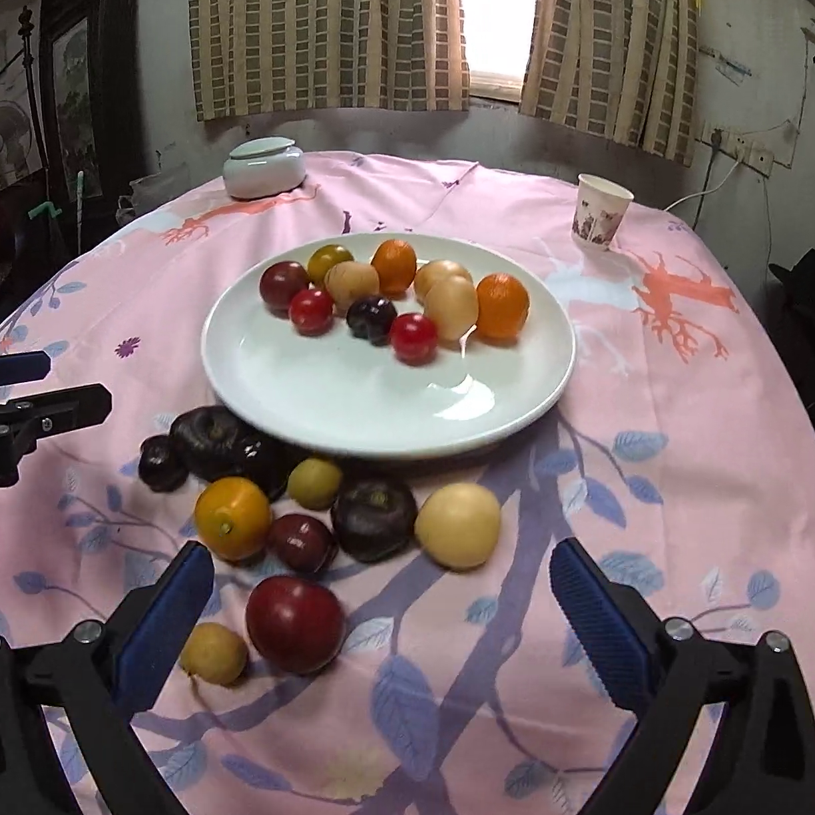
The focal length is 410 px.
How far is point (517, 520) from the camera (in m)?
0.20
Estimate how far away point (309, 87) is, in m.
0.91
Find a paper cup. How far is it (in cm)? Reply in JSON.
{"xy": [602, 202], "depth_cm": 36.8}
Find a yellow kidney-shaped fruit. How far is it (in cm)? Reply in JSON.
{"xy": [457, 523], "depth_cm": 17.0}
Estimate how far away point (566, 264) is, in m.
0.38
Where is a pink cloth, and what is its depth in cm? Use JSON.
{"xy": [465, 731], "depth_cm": 13.1}
